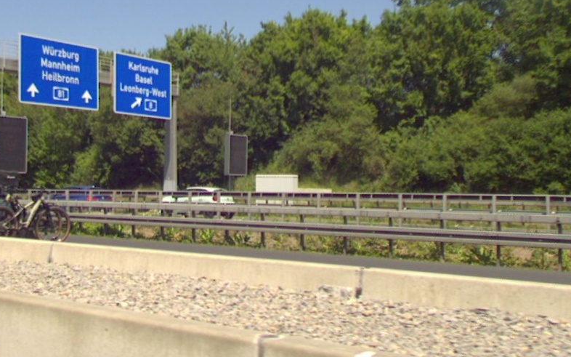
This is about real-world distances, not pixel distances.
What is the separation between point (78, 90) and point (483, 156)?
21551mm

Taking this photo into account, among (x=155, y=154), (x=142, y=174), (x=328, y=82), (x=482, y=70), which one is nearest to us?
(x=482, y=70)

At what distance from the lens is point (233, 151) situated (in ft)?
146

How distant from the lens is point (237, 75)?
50331 mm

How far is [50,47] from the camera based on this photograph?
36855mm

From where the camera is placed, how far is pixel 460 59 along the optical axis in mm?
41264

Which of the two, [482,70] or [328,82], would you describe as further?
[328,82]

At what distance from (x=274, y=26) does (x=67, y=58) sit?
17981 mm

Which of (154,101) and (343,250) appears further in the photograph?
(154,101)

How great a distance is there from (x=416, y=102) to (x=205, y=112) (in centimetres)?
1346

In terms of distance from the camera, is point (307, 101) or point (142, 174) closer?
point (307, 101)

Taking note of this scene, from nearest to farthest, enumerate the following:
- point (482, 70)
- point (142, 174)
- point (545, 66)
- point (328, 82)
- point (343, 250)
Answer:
point (343, 250), point (545, 66), point (482, 70), point (328, 82), point (142, 174)

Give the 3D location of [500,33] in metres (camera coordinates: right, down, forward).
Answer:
(13.18, -8.88, 48.20)

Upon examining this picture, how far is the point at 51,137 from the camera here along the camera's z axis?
55894mm

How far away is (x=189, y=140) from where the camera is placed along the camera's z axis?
160 ft

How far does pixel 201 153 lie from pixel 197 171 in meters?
1.37

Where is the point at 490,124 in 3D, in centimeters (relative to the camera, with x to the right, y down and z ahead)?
(1050, -277, 4024)

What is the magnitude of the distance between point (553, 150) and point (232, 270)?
2731 cm

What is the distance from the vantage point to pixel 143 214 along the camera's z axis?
11.7 m

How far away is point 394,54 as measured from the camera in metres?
45.2

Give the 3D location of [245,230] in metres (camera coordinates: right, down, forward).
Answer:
(-1.20, 1.50, 21.51)

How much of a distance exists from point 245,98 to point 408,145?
12554 mm

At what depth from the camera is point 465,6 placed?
138ft
